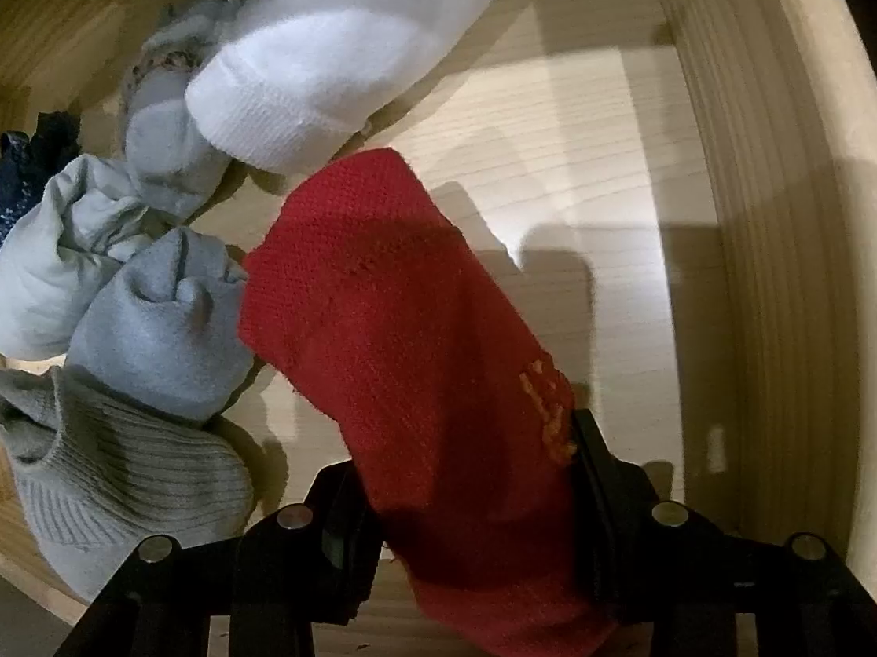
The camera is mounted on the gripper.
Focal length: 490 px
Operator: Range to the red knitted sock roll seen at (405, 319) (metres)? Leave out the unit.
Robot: 0.094
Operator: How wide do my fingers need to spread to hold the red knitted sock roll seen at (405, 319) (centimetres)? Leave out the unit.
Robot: 4.9
